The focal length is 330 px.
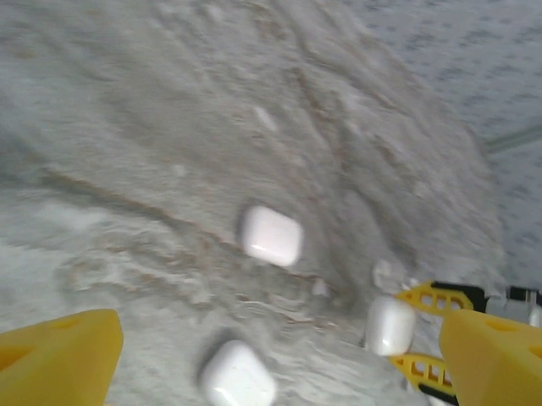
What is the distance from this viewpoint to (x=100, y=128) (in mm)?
228

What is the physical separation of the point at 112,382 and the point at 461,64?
2.338 feet

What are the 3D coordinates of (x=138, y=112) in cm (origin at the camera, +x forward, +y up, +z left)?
(24.9, 6.9, 10.3)

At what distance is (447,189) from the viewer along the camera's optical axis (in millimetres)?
592

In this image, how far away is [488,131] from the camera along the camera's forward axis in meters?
0.812

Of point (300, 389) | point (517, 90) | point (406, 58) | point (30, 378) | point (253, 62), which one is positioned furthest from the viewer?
point (517, 90)

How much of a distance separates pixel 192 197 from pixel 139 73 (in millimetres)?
105

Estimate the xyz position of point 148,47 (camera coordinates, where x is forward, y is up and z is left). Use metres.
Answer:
(0.266, 0.126, 0.102)

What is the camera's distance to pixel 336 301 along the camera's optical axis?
34.4cm

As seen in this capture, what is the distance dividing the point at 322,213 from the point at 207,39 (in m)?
0.206

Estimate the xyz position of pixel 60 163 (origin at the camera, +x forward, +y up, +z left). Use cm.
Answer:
(20.8, 2.5, 13.6)

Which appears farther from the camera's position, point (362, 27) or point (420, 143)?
point (420, 143)

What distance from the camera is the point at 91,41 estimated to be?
0.237 m

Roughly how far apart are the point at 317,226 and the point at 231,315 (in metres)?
0.134

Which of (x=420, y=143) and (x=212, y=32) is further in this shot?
(x=420, y=143)

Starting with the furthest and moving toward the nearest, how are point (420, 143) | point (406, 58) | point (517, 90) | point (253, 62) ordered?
point (517, 90) > point (406, 58) > point (420, 143) > point (253, 62)

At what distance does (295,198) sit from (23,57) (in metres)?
0.238

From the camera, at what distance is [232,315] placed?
0.263 metres

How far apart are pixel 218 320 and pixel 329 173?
20.7cm

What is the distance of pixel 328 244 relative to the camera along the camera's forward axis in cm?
35.5

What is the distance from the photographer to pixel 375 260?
40.4 centimetres

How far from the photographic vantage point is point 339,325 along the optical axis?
13.32 inches

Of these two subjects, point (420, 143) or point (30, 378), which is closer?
point (30, 378)
